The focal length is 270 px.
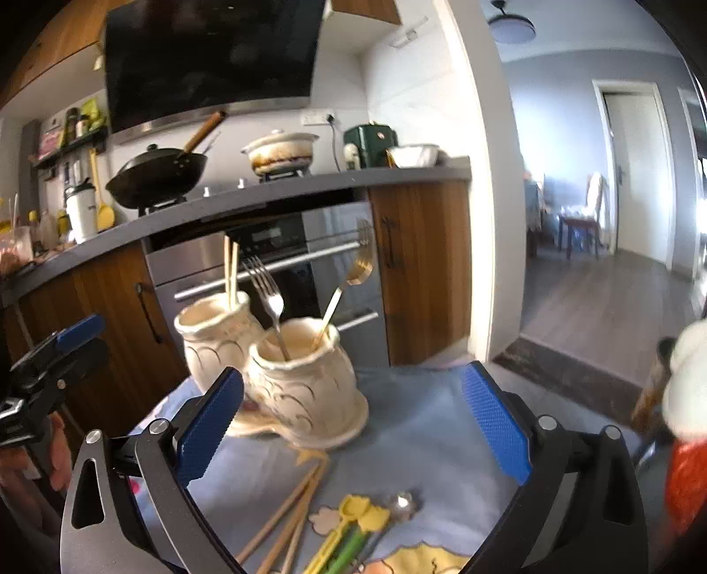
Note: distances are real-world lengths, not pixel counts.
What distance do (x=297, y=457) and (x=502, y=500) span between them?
0.20m

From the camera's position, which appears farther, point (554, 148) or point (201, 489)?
point (554, 148)

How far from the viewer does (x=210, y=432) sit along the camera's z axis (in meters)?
0.07

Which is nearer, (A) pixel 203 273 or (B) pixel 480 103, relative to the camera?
(A) pixel 203 273

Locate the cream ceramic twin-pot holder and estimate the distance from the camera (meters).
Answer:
(283, 375), 0.206 meters

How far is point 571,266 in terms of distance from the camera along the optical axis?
1929mm

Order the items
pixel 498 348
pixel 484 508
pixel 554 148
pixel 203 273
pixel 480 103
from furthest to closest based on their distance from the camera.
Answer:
pixel 554 148 → pixel 498 348 → pixel 480 103 → pixel 203 273 → pixel 484 508

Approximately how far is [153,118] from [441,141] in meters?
1.19

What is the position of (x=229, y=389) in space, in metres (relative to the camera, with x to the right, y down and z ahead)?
(-0.049, 0.038, 0.094)

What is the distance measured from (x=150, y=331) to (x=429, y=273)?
853 mm

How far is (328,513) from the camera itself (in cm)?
17.6

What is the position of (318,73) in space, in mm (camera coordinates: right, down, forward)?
(-181, -1102, 1042)

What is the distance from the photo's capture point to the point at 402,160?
909 millimetres

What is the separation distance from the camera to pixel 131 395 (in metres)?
0.50

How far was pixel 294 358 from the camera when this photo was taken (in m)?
0.26

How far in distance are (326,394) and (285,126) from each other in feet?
4.05

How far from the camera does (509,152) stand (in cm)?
83.8

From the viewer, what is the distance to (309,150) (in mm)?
829
